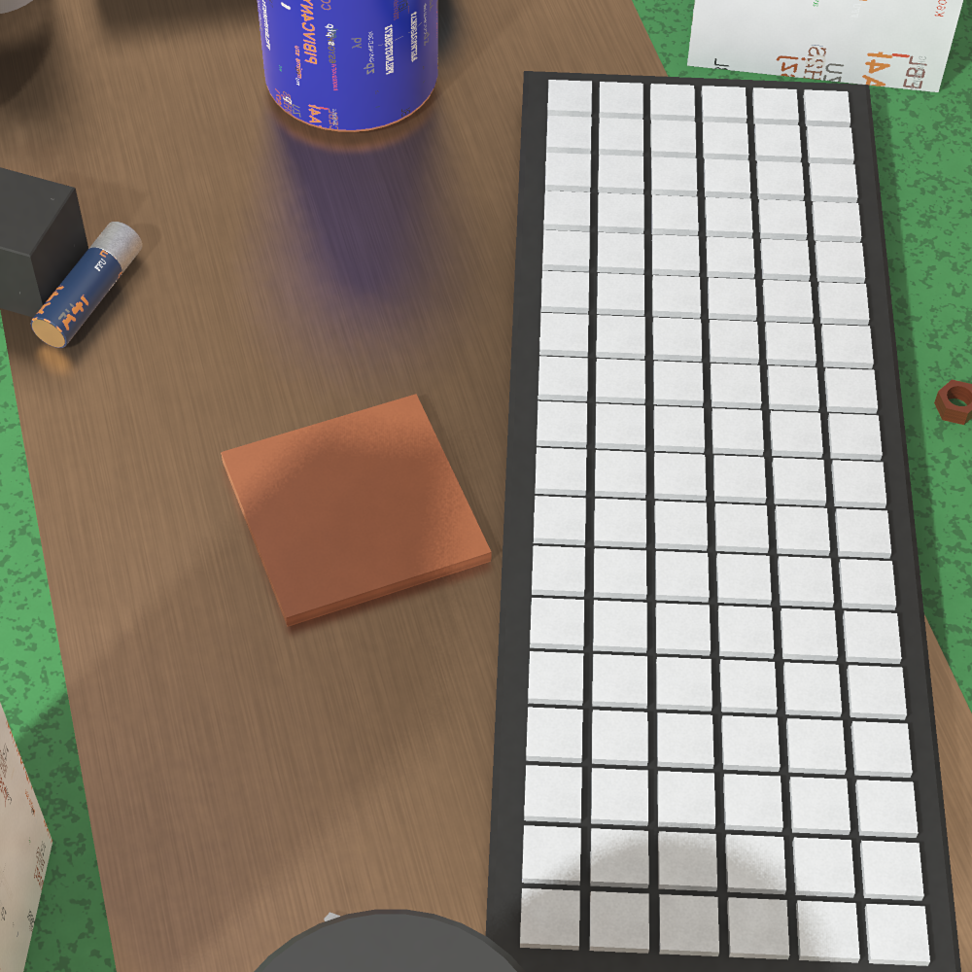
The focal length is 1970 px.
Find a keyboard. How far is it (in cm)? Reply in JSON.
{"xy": [710, 547], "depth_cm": 61.3}
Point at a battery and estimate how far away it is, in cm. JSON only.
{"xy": [86, 285], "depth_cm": 67.4}
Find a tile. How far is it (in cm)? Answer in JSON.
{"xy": [354, 509], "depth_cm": 63.0}
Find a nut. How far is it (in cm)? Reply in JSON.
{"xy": [952, 409], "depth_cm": 65.6}
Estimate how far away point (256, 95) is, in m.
0.748
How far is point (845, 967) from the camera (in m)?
0.534
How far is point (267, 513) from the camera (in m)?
0.629
